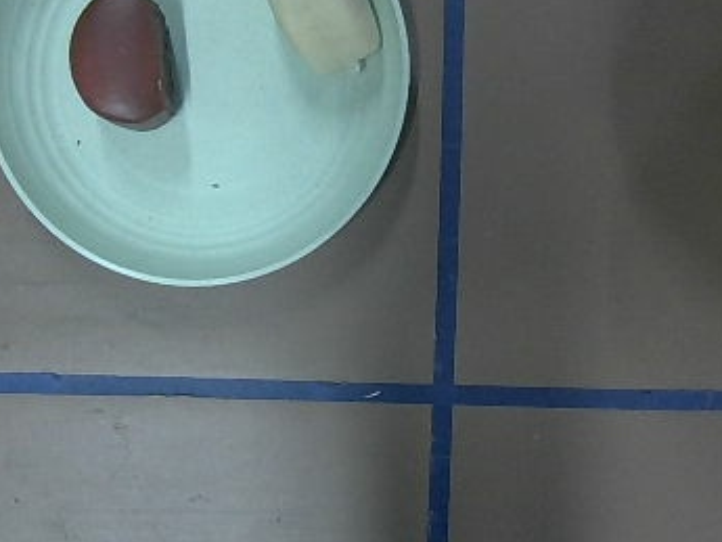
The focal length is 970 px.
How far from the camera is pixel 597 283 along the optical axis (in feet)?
1.58

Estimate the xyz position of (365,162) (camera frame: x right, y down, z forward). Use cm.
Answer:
(0.2, -5.2, 46.0)

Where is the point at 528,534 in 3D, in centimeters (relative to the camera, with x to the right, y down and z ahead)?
(8.3, 13.1, 48.5)

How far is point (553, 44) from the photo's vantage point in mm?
477

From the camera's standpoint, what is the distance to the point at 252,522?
1.571ft

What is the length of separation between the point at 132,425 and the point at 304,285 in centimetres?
11.0

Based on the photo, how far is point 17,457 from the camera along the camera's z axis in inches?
18.62

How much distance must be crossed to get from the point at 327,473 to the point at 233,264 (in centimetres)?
11.4

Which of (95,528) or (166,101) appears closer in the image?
(166,101)

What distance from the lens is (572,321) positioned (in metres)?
0.48

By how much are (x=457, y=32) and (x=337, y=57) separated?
6.7 cm

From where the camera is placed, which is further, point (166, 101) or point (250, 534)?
point (250, 534)

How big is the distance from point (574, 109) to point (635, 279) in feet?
0.29

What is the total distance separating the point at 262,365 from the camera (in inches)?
18.76

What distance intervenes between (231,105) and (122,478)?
0.630 ft

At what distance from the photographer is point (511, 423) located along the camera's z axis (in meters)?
0.48

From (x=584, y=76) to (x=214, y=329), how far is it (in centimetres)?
21.9

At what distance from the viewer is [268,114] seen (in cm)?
46.9

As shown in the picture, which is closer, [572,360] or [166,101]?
[166,101]

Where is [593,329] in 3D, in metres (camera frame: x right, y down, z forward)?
(0.114, 0.029, 0.482)

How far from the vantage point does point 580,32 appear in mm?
477
